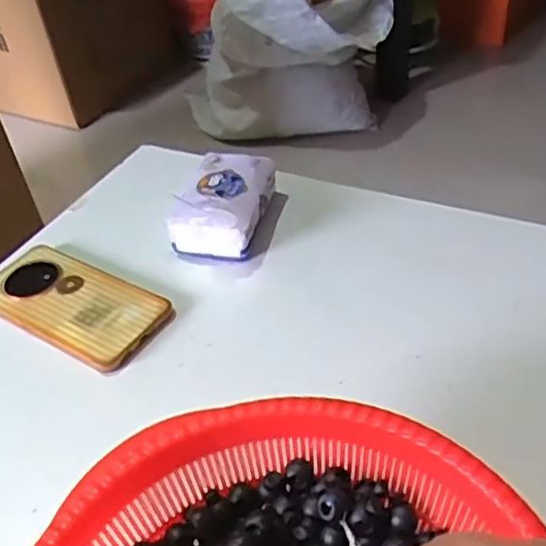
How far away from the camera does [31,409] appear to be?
0.452m

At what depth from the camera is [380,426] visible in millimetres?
310

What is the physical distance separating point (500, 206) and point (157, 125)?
95.8 centimetres

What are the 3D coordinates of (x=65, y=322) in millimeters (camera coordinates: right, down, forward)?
(-162, 38, 497)

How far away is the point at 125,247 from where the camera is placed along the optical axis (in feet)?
2.245

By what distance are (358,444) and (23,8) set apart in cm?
157.0

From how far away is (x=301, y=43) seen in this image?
54.86 inches

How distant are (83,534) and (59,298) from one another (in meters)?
0.264

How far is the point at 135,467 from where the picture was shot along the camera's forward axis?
1.008 feet

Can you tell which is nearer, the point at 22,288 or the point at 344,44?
the point at 22,288

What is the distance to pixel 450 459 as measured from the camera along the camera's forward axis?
29.2cm

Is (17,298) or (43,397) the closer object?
(43,397)

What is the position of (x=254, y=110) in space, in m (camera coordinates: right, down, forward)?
(-0.048, -0.418, 1.602)

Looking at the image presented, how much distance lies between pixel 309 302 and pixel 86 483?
0.948ft

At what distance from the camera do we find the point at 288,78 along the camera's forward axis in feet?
4.798

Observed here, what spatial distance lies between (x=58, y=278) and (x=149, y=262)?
0.508ft

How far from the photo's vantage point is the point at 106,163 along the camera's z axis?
1.853m

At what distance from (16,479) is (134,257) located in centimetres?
30.9

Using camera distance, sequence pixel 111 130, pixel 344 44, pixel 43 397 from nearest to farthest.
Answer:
1. pixel 43 397
2. pixel 344 44
3. pixel 111 130

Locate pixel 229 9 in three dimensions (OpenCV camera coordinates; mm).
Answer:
(-92, -557, 1309)

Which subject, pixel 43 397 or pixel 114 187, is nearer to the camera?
pixel 43 397

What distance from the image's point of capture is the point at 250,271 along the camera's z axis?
537 mm

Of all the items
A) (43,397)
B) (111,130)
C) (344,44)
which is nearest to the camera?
(43,397)
